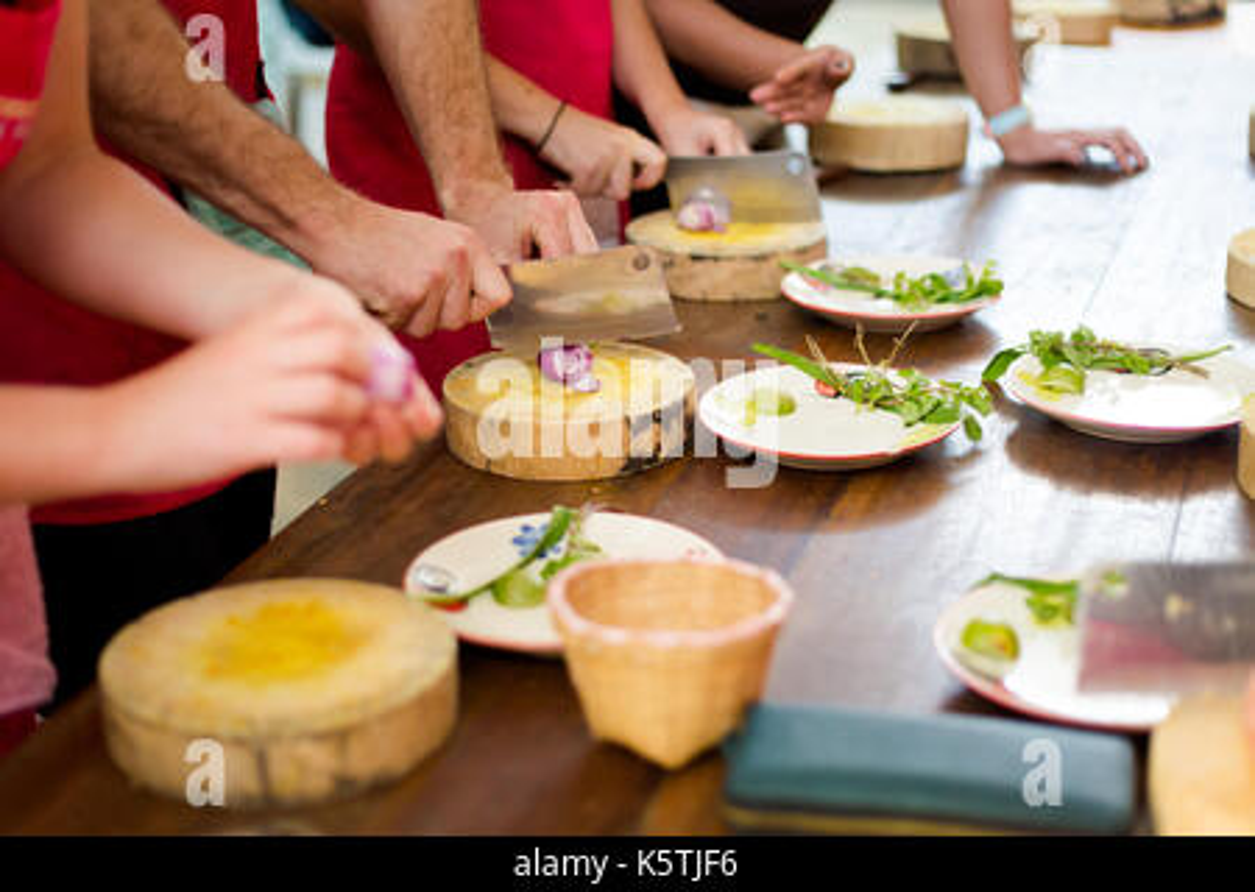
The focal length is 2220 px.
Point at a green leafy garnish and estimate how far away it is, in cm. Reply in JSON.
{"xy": [1089, 358], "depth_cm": 208.0}
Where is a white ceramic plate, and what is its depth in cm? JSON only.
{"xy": [517, 542], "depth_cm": 173.7}
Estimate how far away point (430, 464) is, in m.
1.977
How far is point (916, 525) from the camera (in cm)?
182.4
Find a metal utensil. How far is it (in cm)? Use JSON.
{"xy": [587, 299], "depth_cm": 212.3}
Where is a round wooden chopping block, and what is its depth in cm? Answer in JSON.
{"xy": [280, 692], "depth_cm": 144.6}
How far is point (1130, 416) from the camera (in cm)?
198.5
